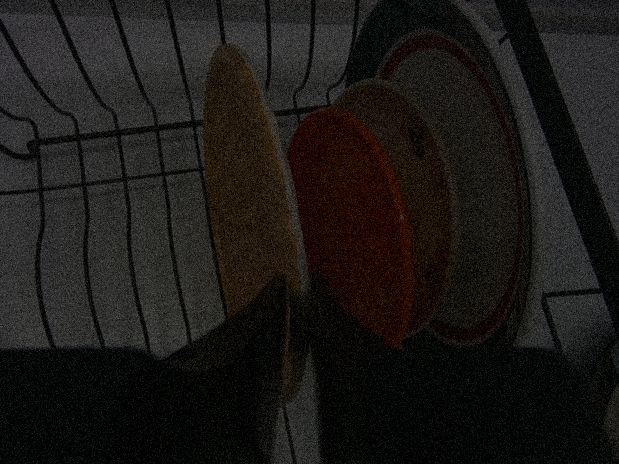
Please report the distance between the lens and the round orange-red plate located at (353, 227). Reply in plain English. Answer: Depth: 7.8 inches.
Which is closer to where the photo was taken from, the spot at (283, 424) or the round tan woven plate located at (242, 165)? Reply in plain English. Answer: The round tan woven plate located at (242, 165) is in front.
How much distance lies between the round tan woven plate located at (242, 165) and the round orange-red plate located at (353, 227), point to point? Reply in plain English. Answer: That's roughly 2.6 inches.
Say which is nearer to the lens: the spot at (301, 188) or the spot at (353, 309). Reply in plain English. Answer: The spot at (353, 309) is the nearer one.
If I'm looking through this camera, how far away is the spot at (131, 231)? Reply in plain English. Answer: Its depth is about 10.8 inches.
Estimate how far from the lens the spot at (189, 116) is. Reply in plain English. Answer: Estimated at 11.9 inches.
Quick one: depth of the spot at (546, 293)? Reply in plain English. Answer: Estimated at 12.3 inches.
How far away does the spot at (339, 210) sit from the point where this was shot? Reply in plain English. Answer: 8.2 inches from the camera.
